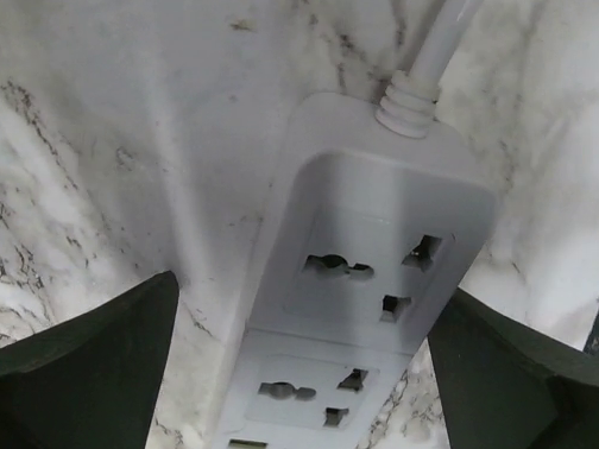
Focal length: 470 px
1. camera to the spot at pixel (245, 17) distance pls
Round it. Spell it out.
Eleven centimetres
2. Work out how far the spot at pixel (245, 17) is from the spot at pixel (549, 118). Round it. Spell it out.
Eight centimetres
3. What depth does the camera see the spot at pixel (449, 269) at? Round it. Spell it out.
Eleven centimetres
